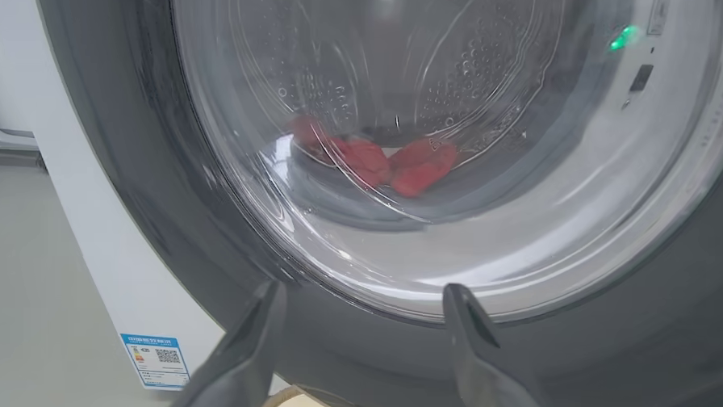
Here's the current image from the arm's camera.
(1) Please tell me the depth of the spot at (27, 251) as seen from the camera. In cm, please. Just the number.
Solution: 69
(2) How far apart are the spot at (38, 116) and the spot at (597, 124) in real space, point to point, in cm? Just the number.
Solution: 43
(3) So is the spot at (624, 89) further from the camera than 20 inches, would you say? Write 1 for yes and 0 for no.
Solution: 0
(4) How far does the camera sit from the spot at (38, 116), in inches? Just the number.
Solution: 12
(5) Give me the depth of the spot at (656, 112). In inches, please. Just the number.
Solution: 12
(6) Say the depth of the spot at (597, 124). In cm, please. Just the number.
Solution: 32
